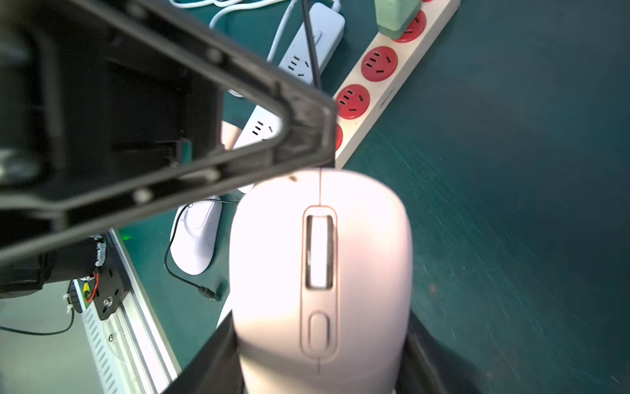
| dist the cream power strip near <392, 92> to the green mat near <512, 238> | 0.166 metres |
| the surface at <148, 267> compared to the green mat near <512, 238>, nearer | the green mat near <512, 238> |
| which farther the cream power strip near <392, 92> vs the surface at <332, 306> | the cream power strip near <392, 92> |
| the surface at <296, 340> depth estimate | 0.063 metres |
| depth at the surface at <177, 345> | 0.296 metres |
